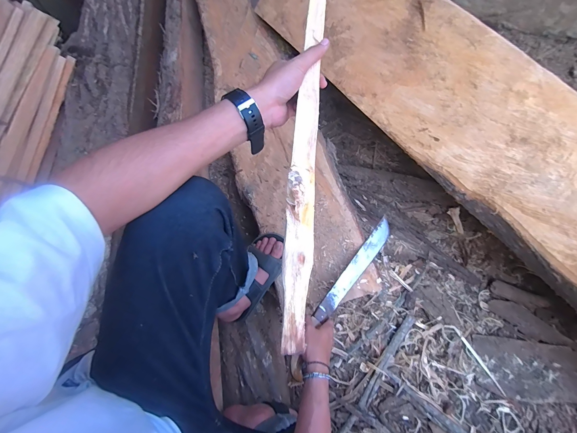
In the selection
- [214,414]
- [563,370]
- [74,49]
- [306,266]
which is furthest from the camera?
[74,49]

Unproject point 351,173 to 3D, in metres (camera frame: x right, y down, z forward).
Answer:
(0.216, -0.146, 0.930)

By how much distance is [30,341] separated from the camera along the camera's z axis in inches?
7.75

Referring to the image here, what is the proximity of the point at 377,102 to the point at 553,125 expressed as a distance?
13.81 inches

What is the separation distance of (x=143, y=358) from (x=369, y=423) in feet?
2.24

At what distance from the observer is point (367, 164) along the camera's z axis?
3.180ft

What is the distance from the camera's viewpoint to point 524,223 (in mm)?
591

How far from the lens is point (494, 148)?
58.9 cm

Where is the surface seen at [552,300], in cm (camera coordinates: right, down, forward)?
(74.8, 23.7, 76.6)

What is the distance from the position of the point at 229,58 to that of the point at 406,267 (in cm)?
86.9

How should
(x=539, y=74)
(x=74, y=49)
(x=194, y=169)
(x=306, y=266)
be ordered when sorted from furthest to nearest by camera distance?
(x=74, y=49), (x=539, y=74), (x=306, y=266), (x=194, y=169)

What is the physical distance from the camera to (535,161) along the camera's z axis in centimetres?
55.5

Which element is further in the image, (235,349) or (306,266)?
(235,349)

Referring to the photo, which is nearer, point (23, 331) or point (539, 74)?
point (23, 331)

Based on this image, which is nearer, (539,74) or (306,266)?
(306,266)

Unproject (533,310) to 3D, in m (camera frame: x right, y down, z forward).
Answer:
(0.707, 0.272, 0.782)

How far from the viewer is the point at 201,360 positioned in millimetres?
434

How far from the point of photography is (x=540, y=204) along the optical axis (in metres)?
0.57

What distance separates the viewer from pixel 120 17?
87.9cm

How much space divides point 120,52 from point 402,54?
2.715 ft

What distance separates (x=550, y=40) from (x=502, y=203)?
0.79 metres

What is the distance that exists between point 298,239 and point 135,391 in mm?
321

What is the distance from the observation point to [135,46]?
34.41 inches
